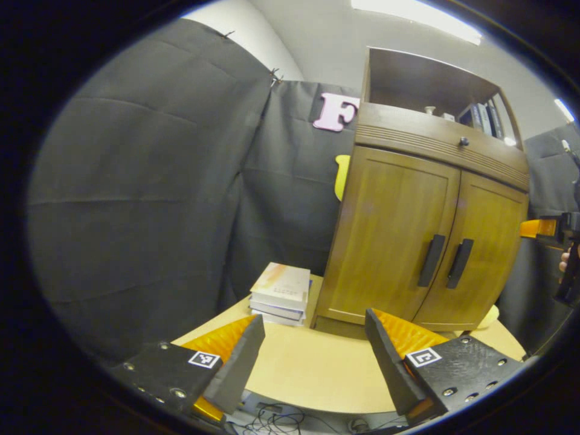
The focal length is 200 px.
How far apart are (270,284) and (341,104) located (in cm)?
119.7

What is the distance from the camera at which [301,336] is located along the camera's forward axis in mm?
495

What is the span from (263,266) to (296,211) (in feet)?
1.331

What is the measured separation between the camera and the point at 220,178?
2.874 feet

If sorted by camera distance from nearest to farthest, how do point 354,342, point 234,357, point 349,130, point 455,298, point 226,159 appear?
point 234,357
point 455,298
point 354,342
point 226,159
point 349,130

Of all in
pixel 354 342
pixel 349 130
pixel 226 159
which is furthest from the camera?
pixel 349 130

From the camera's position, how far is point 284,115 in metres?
1.039

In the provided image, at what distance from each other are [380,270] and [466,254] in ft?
0.786

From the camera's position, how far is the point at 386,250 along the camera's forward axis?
422mm

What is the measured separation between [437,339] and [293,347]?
1.688 ft

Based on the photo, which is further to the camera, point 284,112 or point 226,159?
point 284,112

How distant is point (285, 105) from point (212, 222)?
35.82 inches

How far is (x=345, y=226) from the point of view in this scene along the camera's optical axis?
1.495ft

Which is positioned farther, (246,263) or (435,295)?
(246,263)

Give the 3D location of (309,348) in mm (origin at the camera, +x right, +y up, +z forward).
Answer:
(45, -438, 443)

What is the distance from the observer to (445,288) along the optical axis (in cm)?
35.9

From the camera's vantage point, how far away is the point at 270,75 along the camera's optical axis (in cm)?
100.5

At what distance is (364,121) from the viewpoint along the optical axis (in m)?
0.422

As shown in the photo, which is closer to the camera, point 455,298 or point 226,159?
point 455,298

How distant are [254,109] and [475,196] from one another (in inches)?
45.78

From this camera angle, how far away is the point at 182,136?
0.637 m

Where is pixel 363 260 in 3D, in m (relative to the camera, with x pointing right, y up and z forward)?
(0.182, -0.122, 0.445)

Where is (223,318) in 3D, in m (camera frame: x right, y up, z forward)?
(-0.221, -0.360, 0.512)
